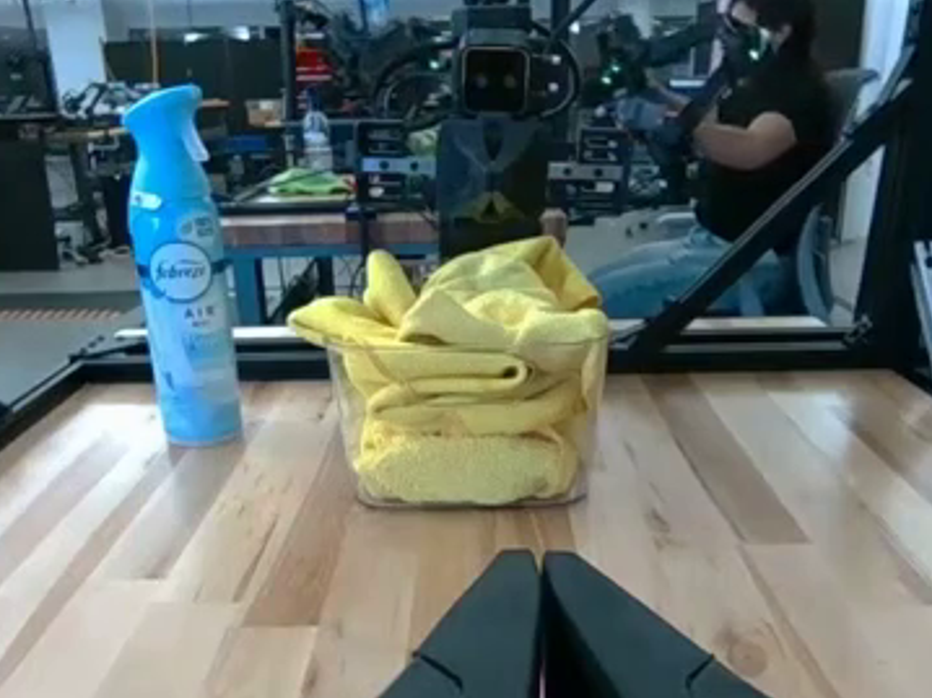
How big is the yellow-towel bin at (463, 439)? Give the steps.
True span ≈ 16.4 cm
Edge pixels: (336, 387), (605, 365)
Span in the image = √((605 - 336)² + (387 - 365)²) = 270 px
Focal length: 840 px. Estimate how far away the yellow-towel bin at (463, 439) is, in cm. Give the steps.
Depth = focal length · true span / span in the image = 840 · 16.4 / 270 = 51.0 cm
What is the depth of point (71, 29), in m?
4.404
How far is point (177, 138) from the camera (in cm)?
55.1
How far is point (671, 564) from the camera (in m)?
0.457
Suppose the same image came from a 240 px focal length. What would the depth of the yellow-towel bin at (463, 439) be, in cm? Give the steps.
Depth = focal length · true span / span in the image = 240 · 16.4 / 270 = 14.6 cm
